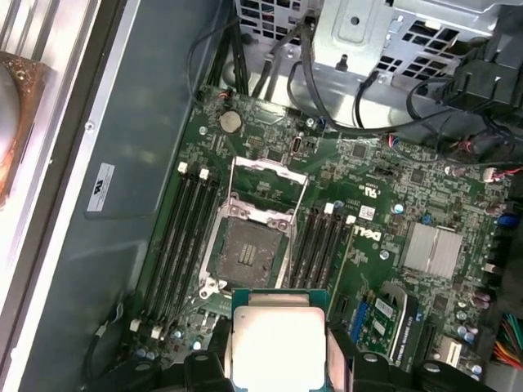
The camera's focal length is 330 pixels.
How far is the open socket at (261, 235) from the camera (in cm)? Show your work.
True span: about 7.4 cm
Edge pixels: (214, 222), (291, 244)
Span in pixels = sqrt((291 - 214)^2 + (244 - 222)^2) = 80 px
Depth = focal length * true span / span in pixels = 330 * 7.4 / 80 = 30.5 cm
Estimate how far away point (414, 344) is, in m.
0.290
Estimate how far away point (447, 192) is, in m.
0.298
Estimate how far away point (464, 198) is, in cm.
29.6
